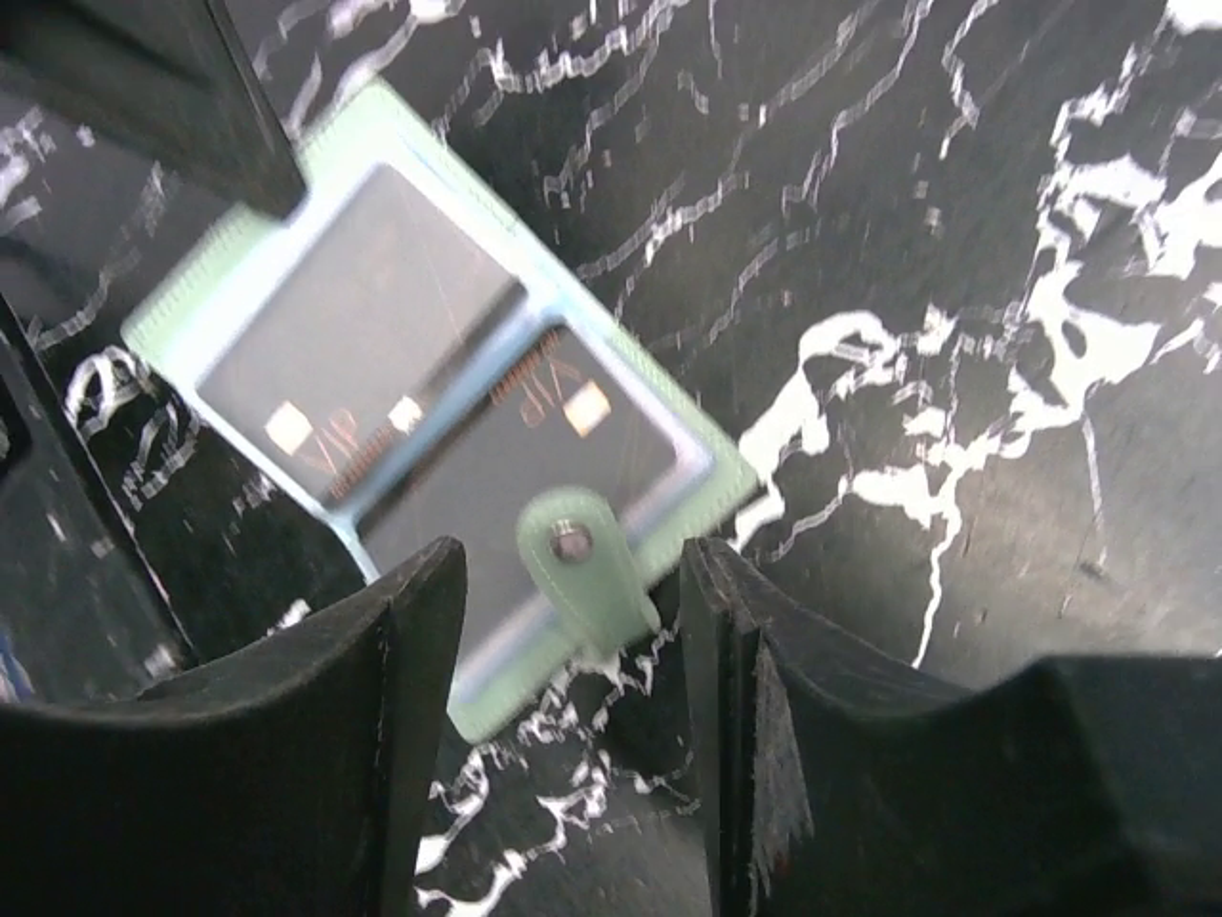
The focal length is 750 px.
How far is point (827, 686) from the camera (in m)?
0.073
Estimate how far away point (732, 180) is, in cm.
20.0
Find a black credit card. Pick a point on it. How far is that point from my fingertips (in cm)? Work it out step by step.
Where the fingertips would meet: pixel (571, 550), depth ≈ 14.9 cm
Black credit card: pixel (337, 367), depth ≈ 19.7 cm
Forward = object depth - fingertip depth = 19.7 - 14.9 = 4.8 cm
Right of the fingertips ≈ -6.4 cm
Down from the fingertips ≈ -4.2 cm
Distance = sqrt(forward^2 + right^2 + down^2) = sqrt(4.8^2 + (-6.4)^2 + (-4.2)^2) = 9.0 cm
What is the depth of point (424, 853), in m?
0.200
